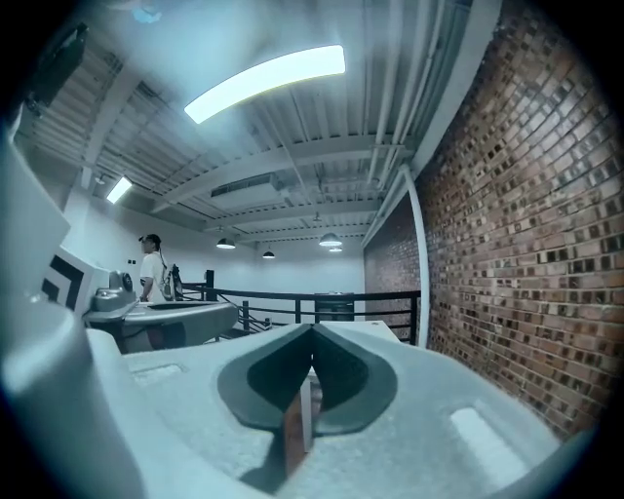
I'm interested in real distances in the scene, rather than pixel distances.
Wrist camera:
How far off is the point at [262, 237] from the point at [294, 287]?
I get 210 cm.

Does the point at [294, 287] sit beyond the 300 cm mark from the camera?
Yes

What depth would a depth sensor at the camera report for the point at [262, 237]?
Around 490 cm.

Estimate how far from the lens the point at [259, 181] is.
226 cm from the camera.

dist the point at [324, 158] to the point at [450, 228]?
It comes to 164 cm.

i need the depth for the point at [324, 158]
I'd estimate 172 cm.

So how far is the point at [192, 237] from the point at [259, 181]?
About 341 cm apart.

